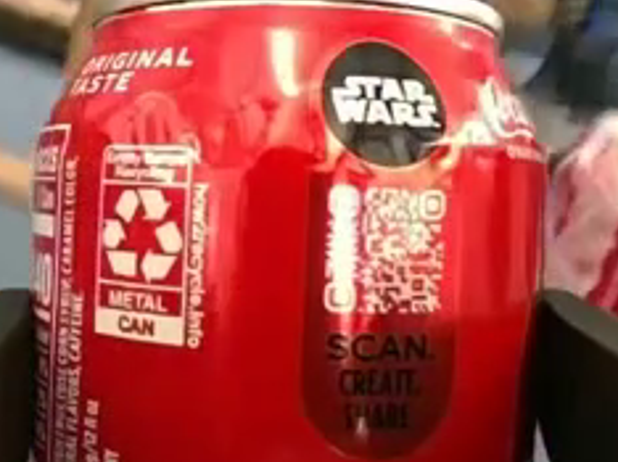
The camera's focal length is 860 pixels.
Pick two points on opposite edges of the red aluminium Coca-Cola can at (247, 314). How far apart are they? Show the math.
Real span ≈ 5.4 cm
Endpoints: (37, 308), (528, 322)
Span in pixels = √((528 − 37)² + (322 − 308)²) = 491 px
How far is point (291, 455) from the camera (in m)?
0.083
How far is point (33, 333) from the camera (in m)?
0.097
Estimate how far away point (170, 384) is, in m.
0.084
